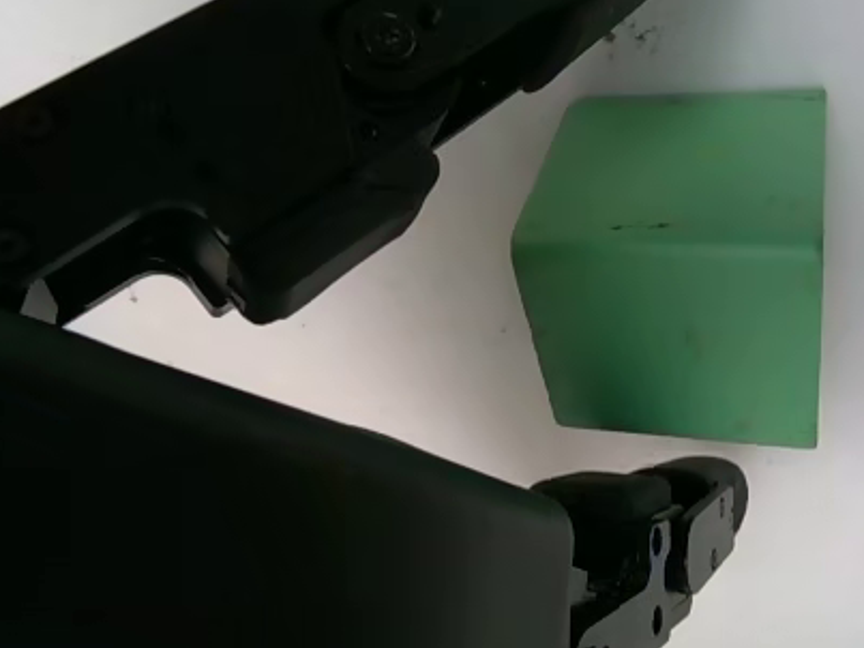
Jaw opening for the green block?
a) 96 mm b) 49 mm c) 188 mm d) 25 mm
b
